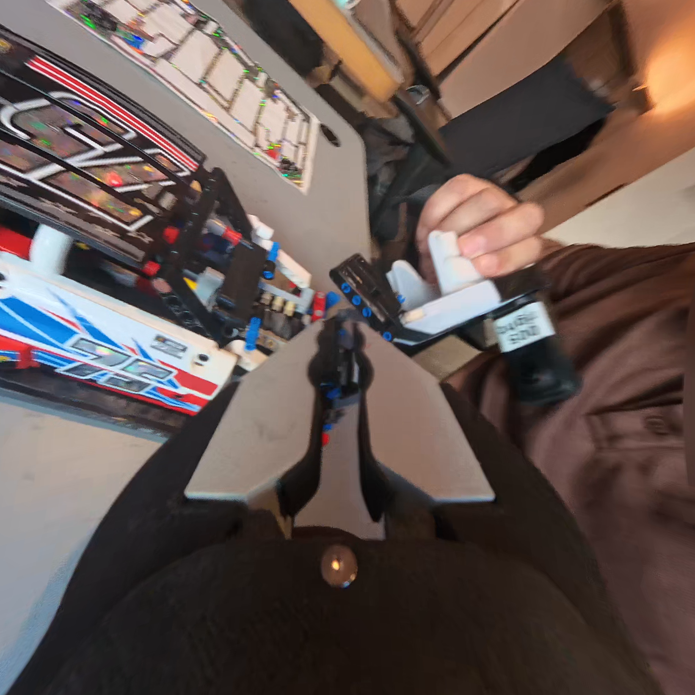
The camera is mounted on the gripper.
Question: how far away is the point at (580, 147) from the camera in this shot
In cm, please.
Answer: 332.7 centimeters

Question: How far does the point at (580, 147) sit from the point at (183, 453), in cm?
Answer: 462.5 centimeters

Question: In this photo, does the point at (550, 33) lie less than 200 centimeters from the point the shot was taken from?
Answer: no

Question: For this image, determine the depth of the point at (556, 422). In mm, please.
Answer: 253 millimeters

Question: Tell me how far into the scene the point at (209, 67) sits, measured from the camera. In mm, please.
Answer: 283 millimeters

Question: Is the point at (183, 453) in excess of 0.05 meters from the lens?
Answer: yes

